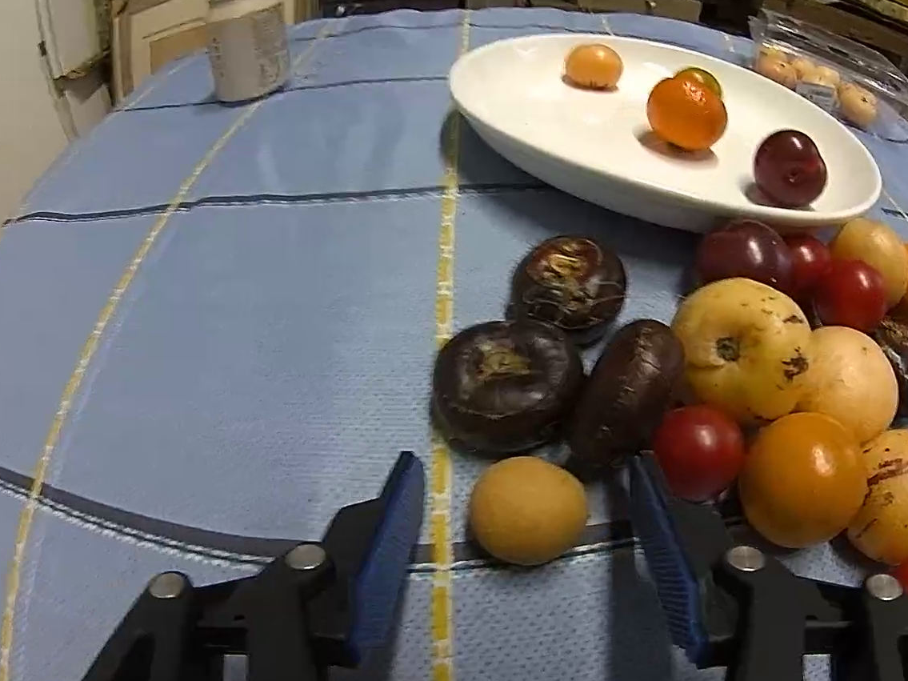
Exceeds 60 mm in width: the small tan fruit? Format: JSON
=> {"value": false}
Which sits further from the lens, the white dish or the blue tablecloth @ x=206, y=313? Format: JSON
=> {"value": "white dish"}
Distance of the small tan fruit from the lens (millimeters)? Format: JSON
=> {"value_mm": 106}
